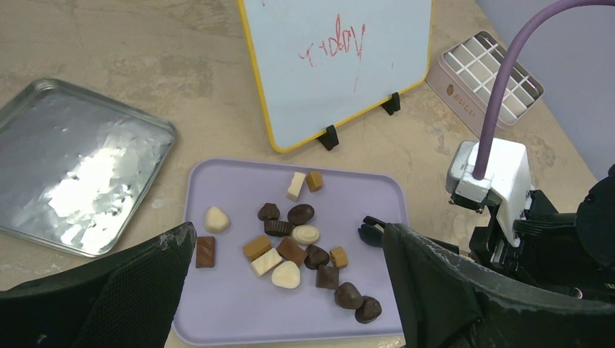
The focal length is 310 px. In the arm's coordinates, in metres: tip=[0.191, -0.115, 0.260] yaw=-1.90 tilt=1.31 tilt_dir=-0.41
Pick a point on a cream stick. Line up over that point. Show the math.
Cream stick: at (295, 185)
Spot straight below the gripper: (248, 290)
Offset right in the image ~ 0.048 m
Offset up in the image ~ 0.132 m
Image right, in the arm's axes = (cos(yaw), sin(yaw)) = (cos(-1.90), sin(-1.90)) = (-0.323, -0.946)
Image up, in the arm's axes = (-sin(yaw), cos(yaw)) = (0.946, -0.323)
Move = offset right * image right + offset up * image up = 0.048 * (-0.323, -0.946) + 0.132 * (0.946, -0.323) = (0.109, -0.088) m
Target = tip + move = (0.191, -0.115) + (0.109, -0.088) = (0.300, -0.203) m
Distance to move = sqrt(0.109**2 + (-0.088)**2) = 0.140 m
Already lined up (within 0.02 m)? 0.140 >= 0.02, so no
